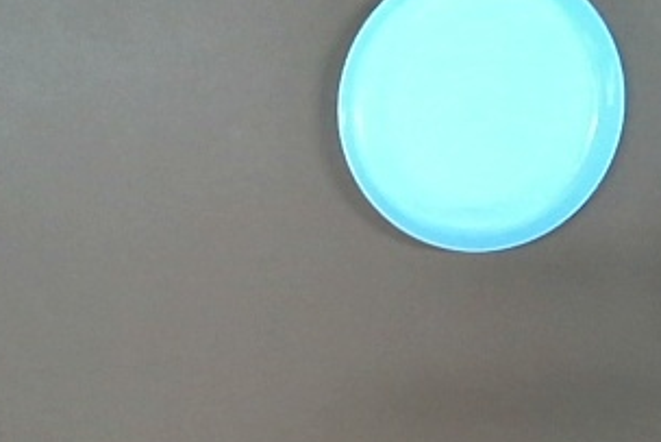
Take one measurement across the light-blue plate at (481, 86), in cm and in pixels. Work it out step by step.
Real size ≈ 18.4 cm
Opposite edges: (340, 104), (622, 104)
Size in the image = 622 - 340 = 282 px
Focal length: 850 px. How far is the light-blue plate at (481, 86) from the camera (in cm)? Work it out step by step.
Depth = focal length × real size / size in the image = 850 × 18.4 / 282 = 55.5 cm
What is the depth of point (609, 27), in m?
0.550
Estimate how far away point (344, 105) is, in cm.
54.9
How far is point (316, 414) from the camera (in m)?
0.615
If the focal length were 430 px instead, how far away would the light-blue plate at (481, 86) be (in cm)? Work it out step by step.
Depth = focal length × real size / size in the image = 430 × 18.4 / 282 = 28.1 cm
